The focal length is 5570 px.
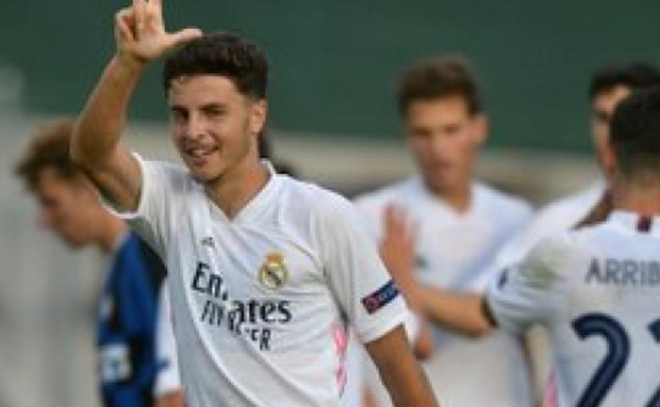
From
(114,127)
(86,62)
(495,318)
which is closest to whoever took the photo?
(114,127)

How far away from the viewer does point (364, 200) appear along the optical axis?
21110 millimetres

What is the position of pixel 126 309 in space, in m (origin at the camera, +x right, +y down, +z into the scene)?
(-0.69, 0.36, 18.98)

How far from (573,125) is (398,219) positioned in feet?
97.6

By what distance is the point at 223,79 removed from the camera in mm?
14845

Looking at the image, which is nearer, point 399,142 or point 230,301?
point 230,301

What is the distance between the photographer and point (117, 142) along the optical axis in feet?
48.6

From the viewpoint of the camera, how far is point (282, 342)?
1496cm

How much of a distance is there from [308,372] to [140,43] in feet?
3.78

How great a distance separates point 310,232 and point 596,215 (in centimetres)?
364

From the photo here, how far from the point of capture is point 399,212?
1966cm

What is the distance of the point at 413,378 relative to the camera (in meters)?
15.1

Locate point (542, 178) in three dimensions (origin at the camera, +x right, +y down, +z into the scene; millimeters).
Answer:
(1844, -216, 48443)

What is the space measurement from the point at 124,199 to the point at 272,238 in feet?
1.40

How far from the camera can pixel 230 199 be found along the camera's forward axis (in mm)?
15086

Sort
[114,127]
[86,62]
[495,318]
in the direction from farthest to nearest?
1. [86,62]
2. [495,318]
3. [114,127]

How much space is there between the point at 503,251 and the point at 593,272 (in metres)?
3.61

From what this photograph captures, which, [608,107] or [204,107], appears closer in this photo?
[204,107]

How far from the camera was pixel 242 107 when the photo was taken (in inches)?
586

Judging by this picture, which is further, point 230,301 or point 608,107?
point 608,107

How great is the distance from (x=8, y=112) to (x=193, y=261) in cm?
2622

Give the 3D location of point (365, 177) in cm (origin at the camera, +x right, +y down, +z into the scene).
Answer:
(30, -22, 4725)

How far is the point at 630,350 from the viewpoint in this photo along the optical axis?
16.9 m
